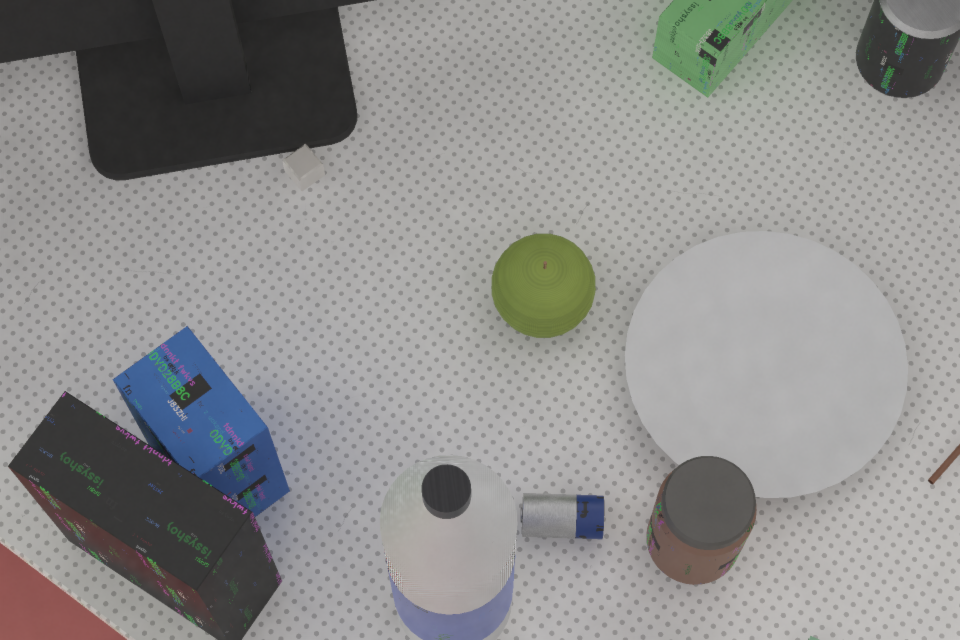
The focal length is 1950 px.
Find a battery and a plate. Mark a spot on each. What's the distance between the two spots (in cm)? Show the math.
Battery: pixel (562, 516), depth ≈ 145.5 cm
Plate: pixel (767, 361), depth ≈ 152.7 cm
Gap in the image plane ≈ 19.9 cm
Depth gap = 152.7 − 145.5 = 7.2 cm
Straight-line distance = √(gap in the image plane² + depth gap²) = √(19.9² + 7.2²) = 21.2 cm
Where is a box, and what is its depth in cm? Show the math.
Position in the image: (203, 421)
Edge pixels: (171, 458), (245, 400)
Apparent size = √((245 − 171)² + (458 − 400)²) = 94 px
True size ≈ 6.5 cm
Distance from the camera = focal length × true size ÷ apparent size = 1950 × 6.5 ÷ 94 = 134.8 cm
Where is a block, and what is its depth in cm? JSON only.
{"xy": [303, 167], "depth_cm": 156.4}
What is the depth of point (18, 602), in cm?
222.6
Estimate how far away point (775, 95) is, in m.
1.61
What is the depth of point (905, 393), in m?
1.50
